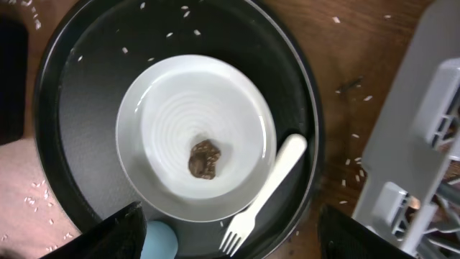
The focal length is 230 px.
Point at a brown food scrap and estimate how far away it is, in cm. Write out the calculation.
Position in the image: (205, 158)
Edges: (199, 178), (209, 140)
Span in pixels = √((209 - 199)² + (178 - 140)²) = 39 px
Actual span ≈ 4.4 cm
Depth = focal length × actual span / span in pixels = 230 × 4.4 / 39 = 25.9 cm
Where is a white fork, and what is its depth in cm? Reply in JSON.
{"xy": [267, 183], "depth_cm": 25.5}
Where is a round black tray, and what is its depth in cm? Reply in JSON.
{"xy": [79, 93], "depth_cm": 30.5}
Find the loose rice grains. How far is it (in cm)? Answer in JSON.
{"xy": [29, 198], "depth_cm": 35.4}
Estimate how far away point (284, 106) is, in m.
0.249
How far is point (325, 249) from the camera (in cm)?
8.6
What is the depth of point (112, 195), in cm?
31.5
